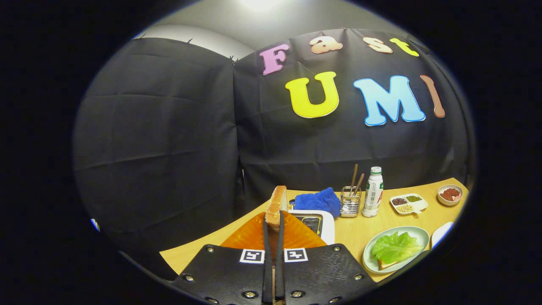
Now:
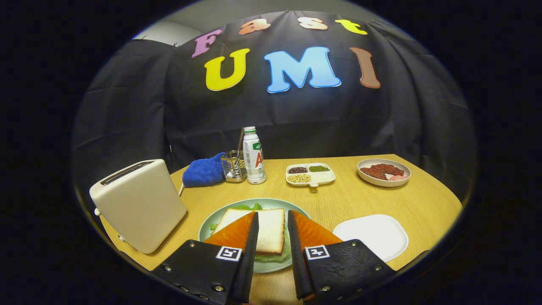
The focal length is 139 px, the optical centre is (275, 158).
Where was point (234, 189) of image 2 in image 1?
[354, 224]
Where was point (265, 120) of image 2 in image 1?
[365, 154]
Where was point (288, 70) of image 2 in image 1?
[381, 102]
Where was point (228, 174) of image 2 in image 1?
[344, 210]
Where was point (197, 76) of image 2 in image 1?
[279, 98]
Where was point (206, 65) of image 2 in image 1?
[287, 86]
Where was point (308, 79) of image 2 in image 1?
[401, 112]
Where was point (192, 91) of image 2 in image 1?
[275, 115]
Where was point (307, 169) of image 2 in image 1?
[406, 200]
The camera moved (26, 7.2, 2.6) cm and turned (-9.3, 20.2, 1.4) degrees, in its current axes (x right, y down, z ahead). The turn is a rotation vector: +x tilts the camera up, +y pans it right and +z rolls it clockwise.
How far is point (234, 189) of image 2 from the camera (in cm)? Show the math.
Match in image 1: (354, 224)
Lens distortion: too large to triangulate
Estimated depth ≈ 42.2 cm
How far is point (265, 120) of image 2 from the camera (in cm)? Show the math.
Match in image 1: (365, 154)
Lens distortion: too large to triangulate
Estimated depth ≈ 64.4 cm
